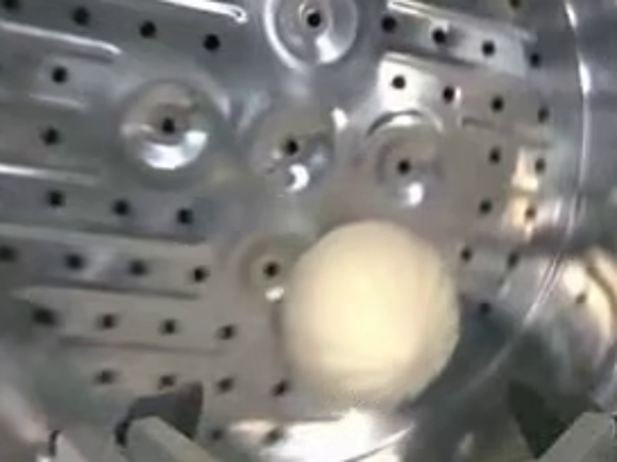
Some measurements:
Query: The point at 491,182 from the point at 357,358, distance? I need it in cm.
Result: 11.0 cm
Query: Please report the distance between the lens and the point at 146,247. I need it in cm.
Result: 29.6 cm
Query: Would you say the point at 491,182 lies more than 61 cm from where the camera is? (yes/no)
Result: no
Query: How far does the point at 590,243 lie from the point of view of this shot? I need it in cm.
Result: 32.6 cm
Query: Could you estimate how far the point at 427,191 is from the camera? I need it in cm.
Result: 32.5 cm
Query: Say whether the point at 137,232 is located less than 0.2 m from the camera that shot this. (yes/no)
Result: no
